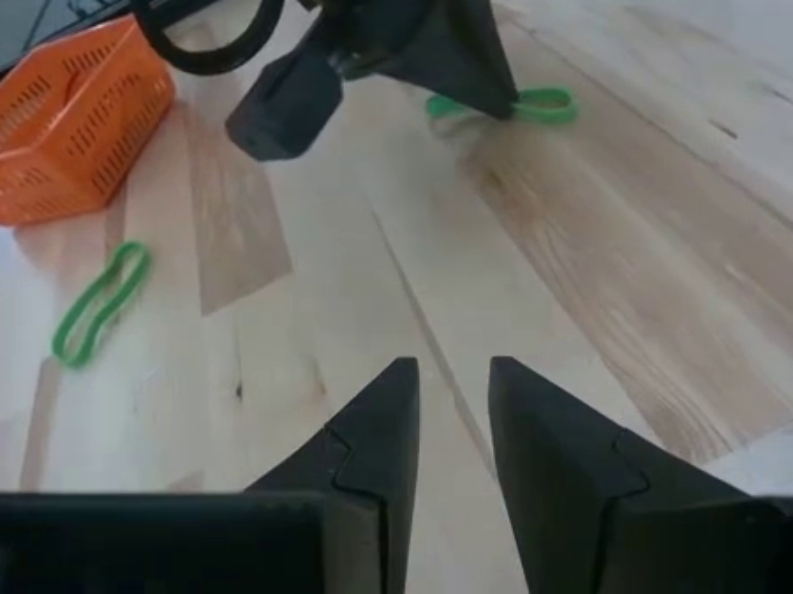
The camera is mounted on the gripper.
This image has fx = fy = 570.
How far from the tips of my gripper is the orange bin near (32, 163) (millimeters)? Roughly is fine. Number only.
305

